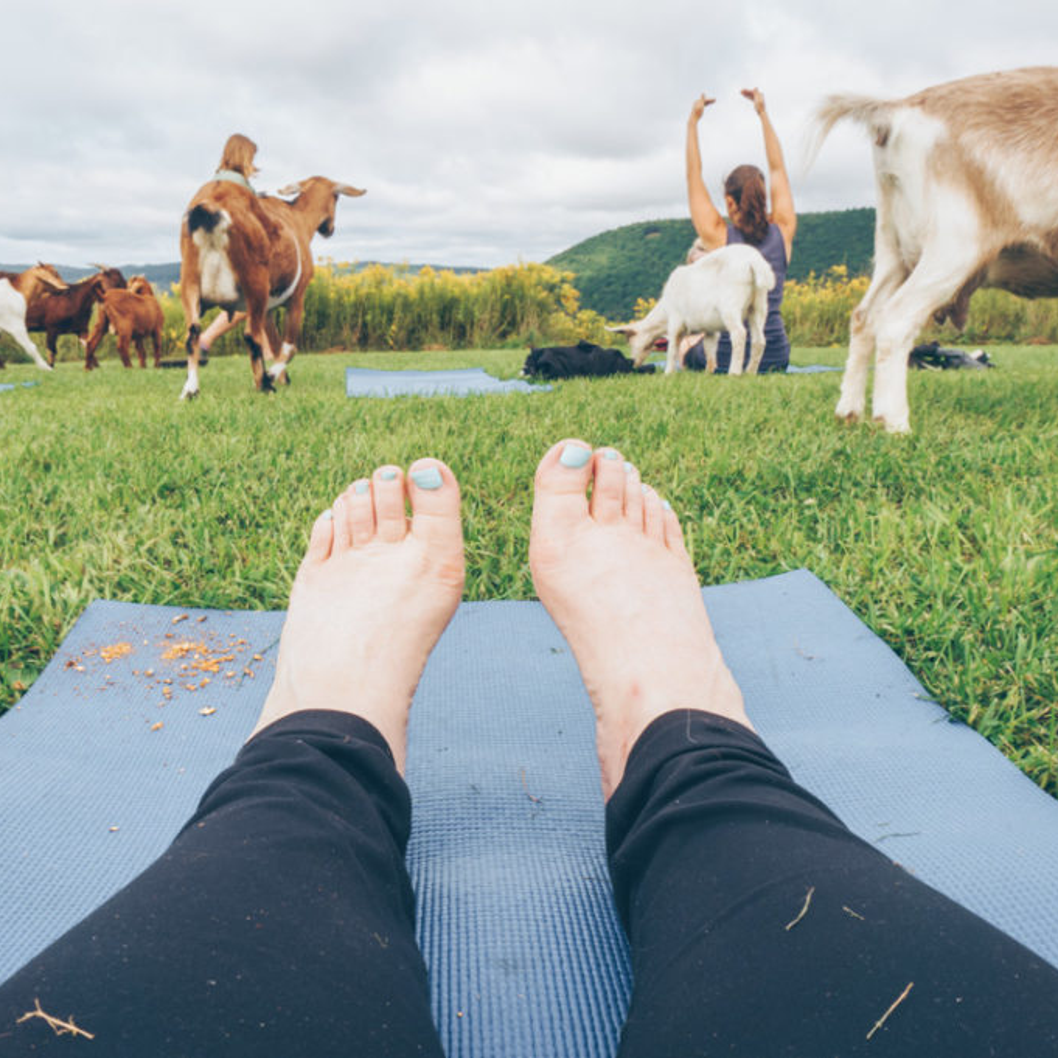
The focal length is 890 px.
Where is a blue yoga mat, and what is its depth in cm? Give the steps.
Location: (431, 382)
Opposite edges: (345, 381), (553, 387)
Span in the image = sqrt((553 - 345)^2 + (387 - 381)^2) = 208 px
Real span ≈ 114.5 cm
Depth = focal length * real span / span in the image = 890 * 114.5 / 208 = 489.9 cm
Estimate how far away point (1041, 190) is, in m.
2.65
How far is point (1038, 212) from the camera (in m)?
2.68
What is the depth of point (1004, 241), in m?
2.71
